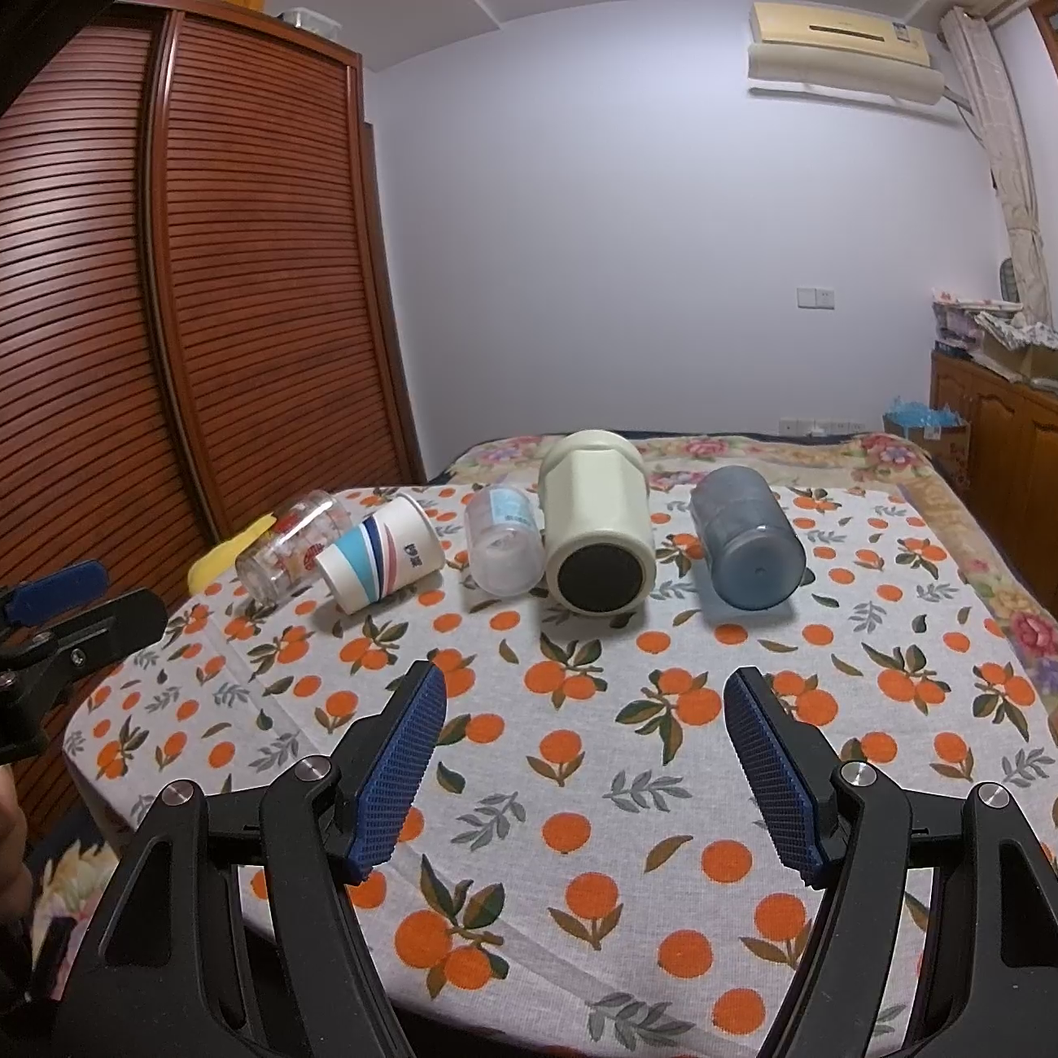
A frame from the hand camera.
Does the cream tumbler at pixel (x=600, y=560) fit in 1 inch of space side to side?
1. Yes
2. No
2. No
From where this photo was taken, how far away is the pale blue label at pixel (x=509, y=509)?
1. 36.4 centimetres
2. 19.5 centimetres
1. 36.4 centimetres
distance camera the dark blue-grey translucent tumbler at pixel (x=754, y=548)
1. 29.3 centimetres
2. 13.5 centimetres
1. 29.3 centimetres
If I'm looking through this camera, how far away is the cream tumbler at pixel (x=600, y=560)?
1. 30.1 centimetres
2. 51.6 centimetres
1. 30.1 centimetres
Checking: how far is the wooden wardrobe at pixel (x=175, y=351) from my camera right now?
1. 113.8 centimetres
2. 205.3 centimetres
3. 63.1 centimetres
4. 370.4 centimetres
3. 63.1 centimetres
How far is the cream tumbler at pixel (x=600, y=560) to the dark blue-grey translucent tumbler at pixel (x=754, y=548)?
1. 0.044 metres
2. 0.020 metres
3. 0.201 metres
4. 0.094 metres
4. 0.094 metres
